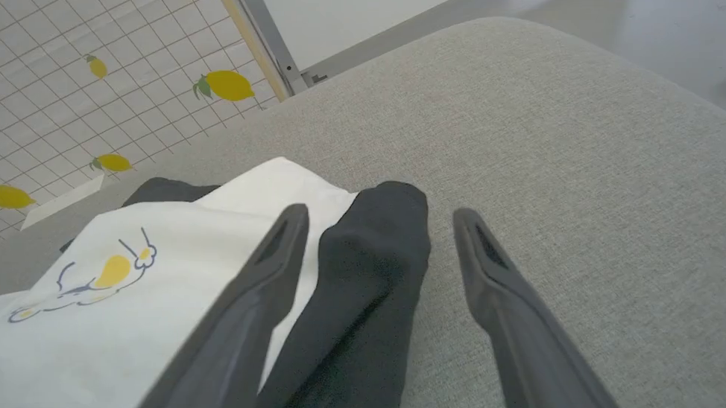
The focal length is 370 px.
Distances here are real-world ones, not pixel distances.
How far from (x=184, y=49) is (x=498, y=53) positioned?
2.207 feet

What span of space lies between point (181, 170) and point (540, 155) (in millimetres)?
327

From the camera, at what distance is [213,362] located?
0.066 m

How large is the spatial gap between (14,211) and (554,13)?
150.4 centimetres

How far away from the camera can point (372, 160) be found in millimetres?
289

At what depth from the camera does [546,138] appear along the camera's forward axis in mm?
262

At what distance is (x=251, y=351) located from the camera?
73 mm

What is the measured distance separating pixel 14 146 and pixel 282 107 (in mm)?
772

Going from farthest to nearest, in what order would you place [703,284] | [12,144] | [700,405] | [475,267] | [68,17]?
[12,144] > [68,17] > [703,284] > [700,405] > [475,267]

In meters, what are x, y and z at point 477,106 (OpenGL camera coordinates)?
(0.097, 0.083, -0.303)

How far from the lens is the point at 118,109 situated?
797 mm

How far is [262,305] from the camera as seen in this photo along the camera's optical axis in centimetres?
7.9

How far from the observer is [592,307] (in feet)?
0.605

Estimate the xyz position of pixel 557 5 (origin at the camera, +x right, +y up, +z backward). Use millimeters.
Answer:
(561, 571, -1005)

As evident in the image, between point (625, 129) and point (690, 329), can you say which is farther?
point (625, 129)

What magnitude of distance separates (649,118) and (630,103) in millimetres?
21

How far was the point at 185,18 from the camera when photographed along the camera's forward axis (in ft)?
2.352

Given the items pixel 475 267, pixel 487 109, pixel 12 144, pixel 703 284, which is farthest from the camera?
pixel 12 144

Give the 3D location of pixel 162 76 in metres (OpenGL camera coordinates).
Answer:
(-0.432, 0.276, -0.778)

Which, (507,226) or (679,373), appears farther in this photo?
(507,226)

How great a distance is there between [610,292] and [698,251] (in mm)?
53

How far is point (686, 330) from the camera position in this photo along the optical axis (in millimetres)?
168

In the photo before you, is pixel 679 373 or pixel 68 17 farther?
pixel 68 17
